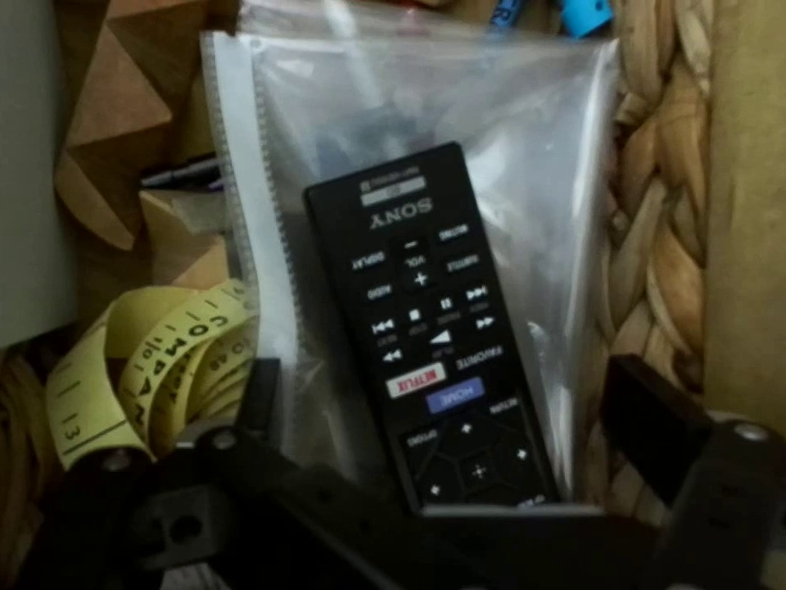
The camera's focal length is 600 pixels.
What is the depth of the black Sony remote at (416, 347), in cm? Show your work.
Physical size ≈ 4.2 cm
Opposite edges: (357, 365), (509, 321)
Apparent size = √((509 - 357)² + (365 - 321)²) = 158 px
Distance = focal length × physical size / apparent size = 600 × 4.2 / 158 = 15.9 cm
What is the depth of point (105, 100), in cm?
15.9
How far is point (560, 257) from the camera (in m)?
0.178
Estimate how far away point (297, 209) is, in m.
0.161
